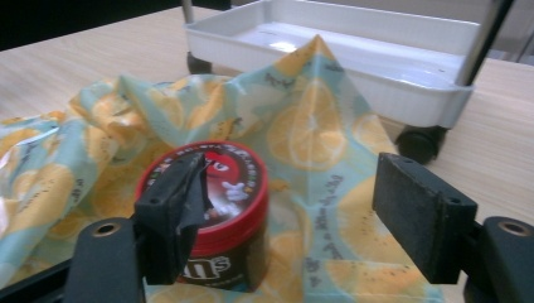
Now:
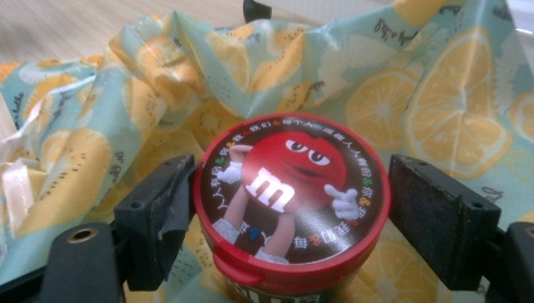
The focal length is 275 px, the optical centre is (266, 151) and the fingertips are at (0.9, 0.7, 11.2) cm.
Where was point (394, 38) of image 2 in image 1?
[280, 84]
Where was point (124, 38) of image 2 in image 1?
[82, 97]
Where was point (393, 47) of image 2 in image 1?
[282, 90]
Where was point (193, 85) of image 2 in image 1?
[139, 128]
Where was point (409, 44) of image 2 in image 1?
[293, 88]
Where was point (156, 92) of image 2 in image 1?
[109, 135]
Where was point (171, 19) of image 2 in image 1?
[119, 81]
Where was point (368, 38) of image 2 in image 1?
[263, 85]
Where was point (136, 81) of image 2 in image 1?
[92, 128]
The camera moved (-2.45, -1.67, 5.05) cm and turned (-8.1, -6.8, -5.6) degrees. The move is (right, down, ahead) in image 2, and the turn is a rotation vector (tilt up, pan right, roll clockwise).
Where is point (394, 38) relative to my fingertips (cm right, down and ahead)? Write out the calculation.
Same point in image 1: (280, 84)
Lens distortion: small
With the camera's turn undone = (280, 84) rotated by (8.1, 6.8, 5.6) degrees = (323, 43)
Disparity in x = 323 - 394 = -71 px
Pixels from centre = 323 - 266 = 57 px
Depth = (focal length × move right - pixels from centre × move ahead) / disparity = (275 × (-2.45) - 57 × 5.05) / (-71) = (-673.75 - 287.85) / (-71) = -961.6 / (-71) = 13.5 cm
Right of the camera = (x - centre x) × depth / focal length = (394 - 266) × 13.5 / 275 = 6.3 cm
Down from the camera = (y - centre y) × depth / focal length = (38 - 151) × 13.5 / 275 = -5.5 cm
Offset = (right, down, depth) - fingertips = (6.3, -5.5, 13.5) - (0.9, 0.7, 11.2) = (5.4, -6.2, 2.3) cm
If I closed now, would that point be between the fingertips? no
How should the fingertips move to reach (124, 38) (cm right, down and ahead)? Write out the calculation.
Same point in image 1: (82, 97)
Lens distortion: small
With the camera's turn undone = (82, 97) rotated by (8.1, 6.8, 5.6) degrees = (127, 44)
Disparity in y = 44 - 38 = 6 px, too small to triangulate
Estimated depth ≈ 15.2 cm
Right of the camera ≈ -8.0 cm
Down from the camera ≈ -6.3 cm
Offset = (right, down, depth) - fingertips = (-8.0, -6.3, 15.2) - (0.9, 0.7, 11.2) = (-8.9, -7.0, 4.0) cm
If I closed now, would that point be between the fingertips? no
